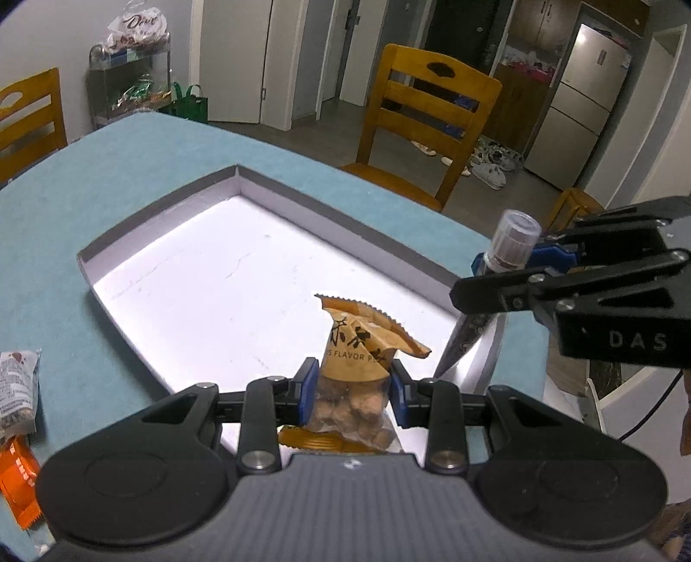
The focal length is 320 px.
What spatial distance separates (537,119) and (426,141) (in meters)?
2.682

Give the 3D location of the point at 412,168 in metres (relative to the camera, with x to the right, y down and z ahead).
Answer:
(0.455, -0.854, 2.222)

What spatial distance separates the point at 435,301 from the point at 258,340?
166 mm

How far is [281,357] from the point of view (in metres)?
0.234

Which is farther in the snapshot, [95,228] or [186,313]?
[95,228]

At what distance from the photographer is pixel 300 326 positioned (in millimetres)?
255

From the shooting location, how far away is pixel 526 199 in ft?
7.651

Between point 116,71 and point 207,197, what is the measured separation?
1205mm

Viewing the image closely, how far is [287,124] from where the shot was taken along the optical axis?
234.3 centimetres

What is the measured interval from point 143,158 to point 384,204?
38.2 cm

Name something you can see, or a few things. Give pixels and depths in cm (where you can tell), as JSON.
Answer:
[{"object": "tube", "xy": [510, 246], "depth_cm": 15.0}, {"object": "shallow white tray", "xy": [164, 202], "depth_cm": 27.8}, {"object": "orange wrapper", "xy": [19, 488]}, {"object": "brown peanut snack bag", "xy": [360, 350]}]

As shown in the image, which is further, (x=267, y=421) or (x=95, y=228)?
(x=95, y=228)

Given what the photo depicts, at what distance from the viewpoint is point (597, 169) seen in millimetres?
2246

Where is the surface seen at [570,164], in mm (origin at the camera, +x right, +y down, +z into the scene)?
(2339, -1279, 2632)

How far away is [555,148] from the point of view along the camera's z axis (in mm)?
2626

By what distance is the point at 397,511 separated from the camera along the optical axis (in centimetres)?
4.5

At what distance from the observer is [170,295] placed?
9.80 inches

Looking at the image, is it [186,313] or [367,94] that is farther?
[367,94]
